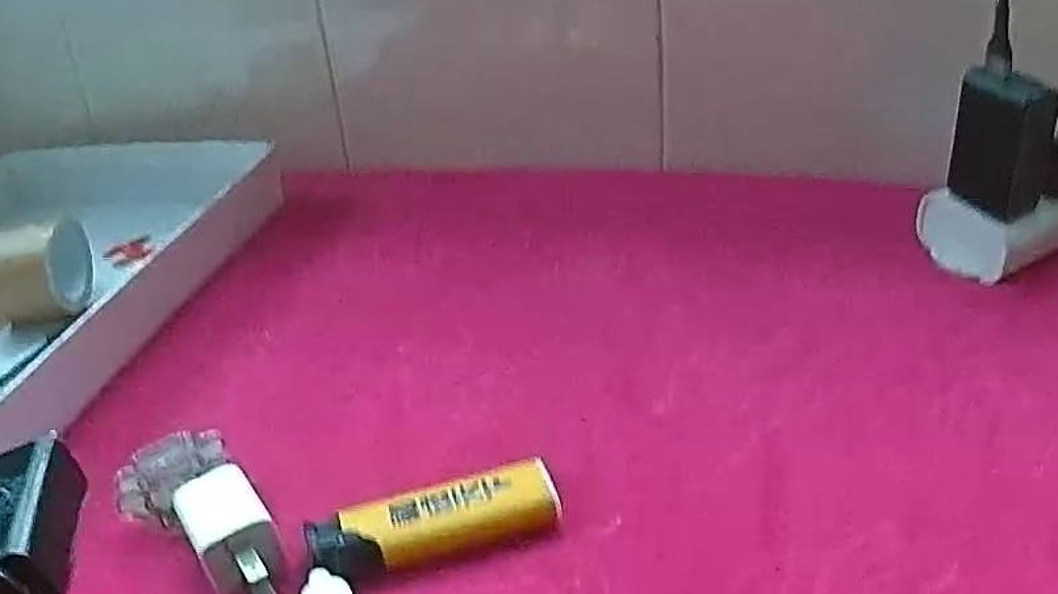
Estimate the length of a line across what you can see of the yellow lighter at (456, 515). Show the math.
Actual span ≈ 7.8 cm
Opposite edges: (309, 555), (554, 490)
Span in the image = sqrt((554 - 309)^2 + (555 - 490)^2) = 253 px
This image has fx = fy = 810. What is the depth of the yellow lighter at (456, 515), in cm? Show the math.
Depth = focal length * actual span / span in the image = 810 * 7.8 / 253 = 25.0 cm
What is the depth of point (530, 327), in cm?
34.0
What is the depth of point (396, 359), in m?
0.335
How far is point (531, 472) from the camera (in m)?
0.255
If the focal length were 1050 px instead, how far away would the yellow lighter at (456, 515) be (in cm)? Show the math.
Depth = focal length * actual span / span in the image = 1050 * 7.8 / 253 = 32.4 cm
